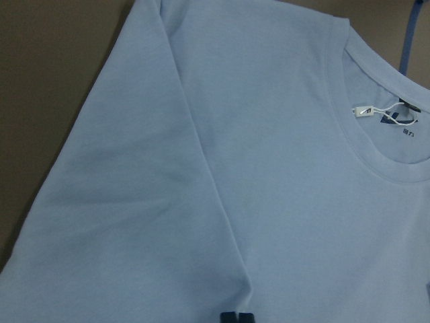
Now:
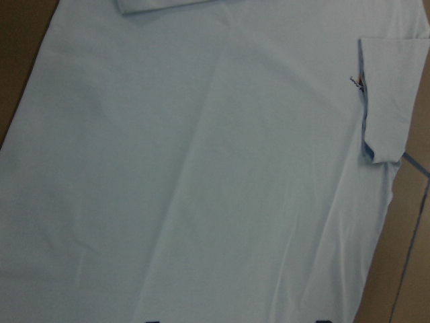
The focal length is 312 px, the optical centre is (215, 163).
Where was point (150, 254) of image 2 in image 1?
out of view
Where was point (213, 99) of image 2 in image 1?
out of view
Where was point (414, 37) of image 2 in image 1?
out of view
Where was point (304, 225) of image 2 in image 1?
out of view
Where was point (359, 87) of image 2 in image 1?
out of view
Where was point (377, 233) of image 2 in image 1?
out of view
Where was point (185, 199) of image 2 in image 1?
out of view
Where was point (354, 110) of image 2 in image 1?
out of view
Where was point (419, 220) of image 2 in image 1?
out of view
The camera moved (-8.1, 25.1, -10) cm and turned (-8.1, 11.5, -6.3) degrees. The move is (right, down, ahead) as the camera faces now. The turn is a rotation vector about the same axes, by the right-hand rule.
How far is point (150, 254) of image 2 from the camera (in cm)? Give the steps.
Same point in image 1: out of view, so can't triangulate
Depth: about 28.6 cm
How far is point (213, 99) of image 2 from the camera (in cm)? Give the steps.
Same point in image 1: out of view, so can't triangulate
Depth: about 30.6 cm
